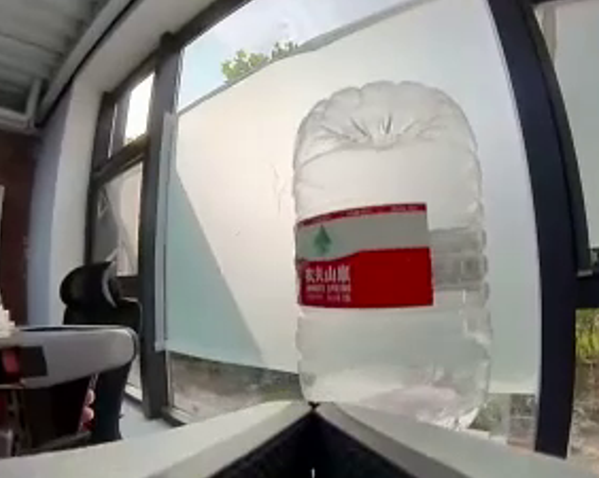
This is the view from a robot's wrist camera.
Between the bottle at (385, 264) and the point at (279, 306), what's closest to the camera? bottle at (385, 264)
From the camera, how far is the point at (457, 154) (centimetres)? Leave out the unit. 31.9
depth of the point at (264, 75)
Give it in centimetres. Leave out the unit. 129.2
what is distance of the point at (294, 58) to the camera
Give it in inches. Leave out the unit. 47.2
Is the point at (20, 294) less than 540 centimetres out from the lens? yes
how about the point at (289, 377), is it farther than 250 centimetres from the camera no
